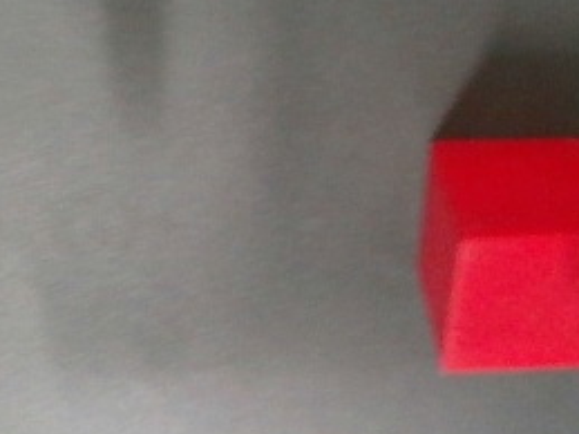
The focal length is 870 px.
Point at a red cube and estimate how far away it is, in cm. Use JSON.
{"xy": [530, 251], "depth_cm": 15.8}
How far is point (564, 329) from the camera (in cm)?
17.0
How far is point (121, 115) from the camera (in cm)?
17.4
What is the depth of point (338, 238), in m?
0.20
